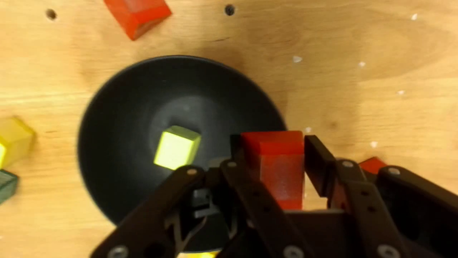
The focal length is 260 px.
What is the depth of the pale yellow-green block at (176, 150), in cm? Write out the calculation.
Actual size ≈ 4.1 cm
Edges: (170, 169), (184, 128)
Apparent size = √((184 − 170)² + (169 − 128)²) = 43 px
Depth = focal length × actual size / apparent size = 260 × 4.1 / 43 = 24.8 cm
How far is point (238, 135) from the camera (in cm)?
16.0
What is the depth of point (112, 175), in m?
0.245
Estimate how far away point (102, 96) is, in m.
0.200
